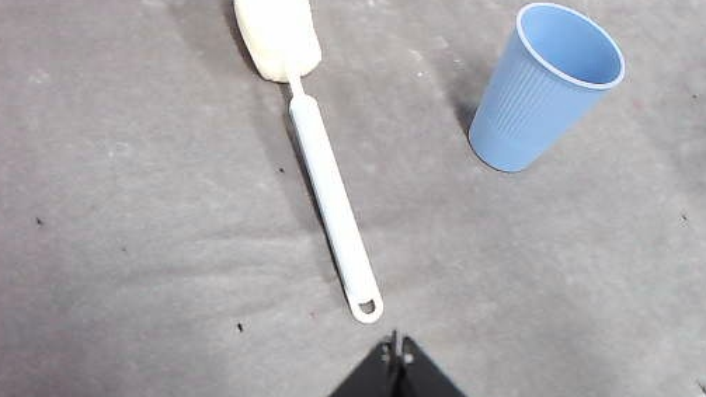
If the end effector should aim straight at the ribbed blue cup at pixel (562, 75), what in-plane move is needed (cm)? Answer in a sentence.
Move the gripper 10.7 centimetres to the right and 2.1 centimetres up.
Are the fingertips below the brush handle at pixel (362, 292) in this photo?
Yes.
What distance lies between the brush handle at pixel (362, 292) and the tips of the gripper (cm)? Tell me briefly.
roughly 25.2 centimetres
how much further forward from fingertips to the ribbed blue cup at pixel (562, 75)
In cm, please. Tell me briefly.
30.7 centimetres more.
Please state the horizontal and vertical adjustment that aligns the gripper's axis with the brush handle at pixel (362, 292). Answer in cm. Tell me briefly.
You'd move 2.0 centimetres to the left and 9.8 centimetres down.
